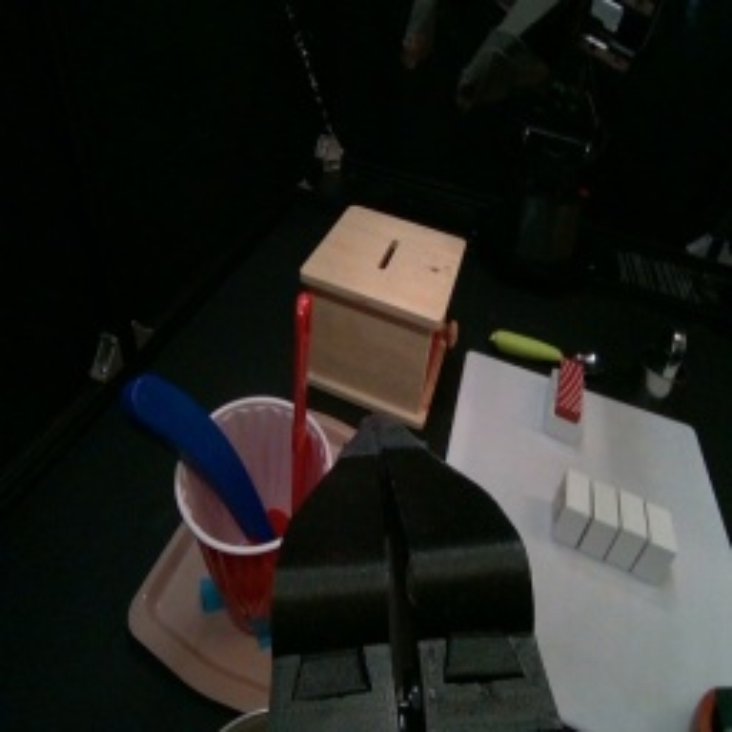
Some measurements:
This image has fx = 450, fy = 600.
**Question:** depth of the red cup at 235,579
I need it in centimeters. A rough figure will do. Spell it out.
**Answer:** Twenty-six centimetres

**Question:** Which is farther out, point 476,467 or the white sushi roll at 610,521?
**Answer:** Point 476,467

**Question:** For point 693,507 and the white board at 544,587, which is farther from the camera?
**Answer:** Point 693,507

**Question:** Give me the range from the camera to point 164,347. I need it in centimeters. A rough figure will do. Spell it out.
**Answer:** Fifty-two centimetres

